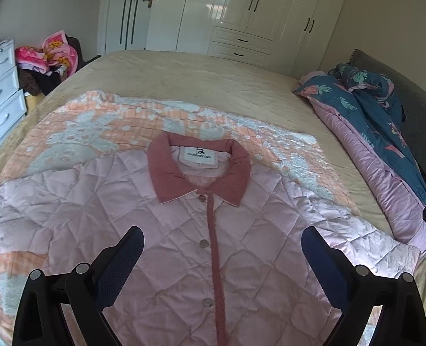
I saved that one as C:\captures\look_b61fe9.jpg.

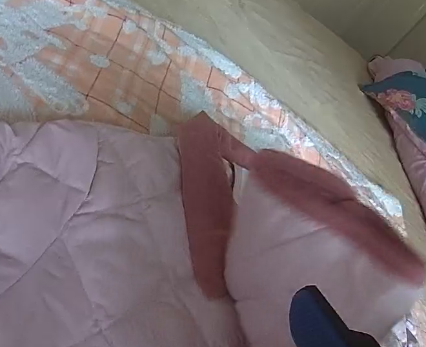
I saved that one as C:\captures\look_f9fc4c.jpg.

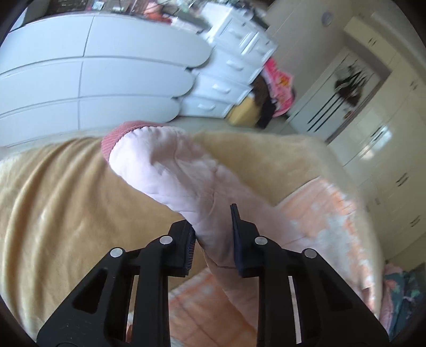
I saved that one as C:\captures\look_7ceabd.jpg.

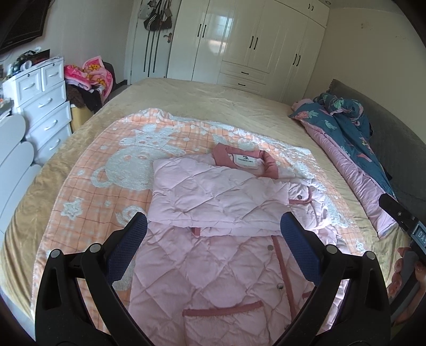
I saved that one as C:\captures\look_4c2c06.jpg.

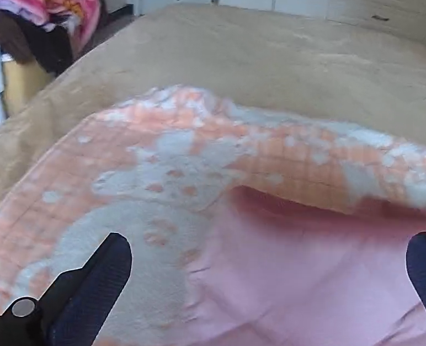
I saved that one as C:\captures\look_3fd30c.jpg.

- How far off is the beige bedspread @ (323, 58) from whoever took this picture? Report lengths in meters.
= 0.934
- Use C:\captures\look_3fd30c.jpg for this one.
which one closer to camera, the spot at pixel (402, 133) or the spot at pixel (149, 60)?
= spot at pixel (402, 133)
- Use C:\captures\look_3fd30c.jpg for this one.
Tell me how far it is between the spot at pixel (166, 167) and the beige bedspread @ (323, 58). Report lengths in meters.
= 0.685
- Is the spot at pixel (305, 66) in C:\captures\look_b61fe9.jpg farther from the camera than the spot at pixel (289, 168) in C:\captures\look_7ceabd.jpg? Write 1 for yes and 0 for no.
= 1
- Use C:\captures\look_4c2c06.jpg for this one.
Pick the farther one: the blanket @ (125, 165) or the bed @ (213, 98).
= bed
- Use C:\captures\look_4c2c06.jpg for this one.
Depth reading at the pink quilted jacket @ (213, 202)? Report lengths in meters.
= 0.336
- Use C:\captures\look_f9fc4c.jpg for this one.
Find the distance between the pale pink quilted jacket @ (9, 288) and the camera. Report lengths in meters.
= 0.199
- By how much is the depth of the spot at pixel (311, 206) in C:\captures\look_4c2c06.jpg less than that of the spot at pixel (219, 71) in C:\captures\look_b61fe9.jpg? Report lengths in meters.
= 0.704
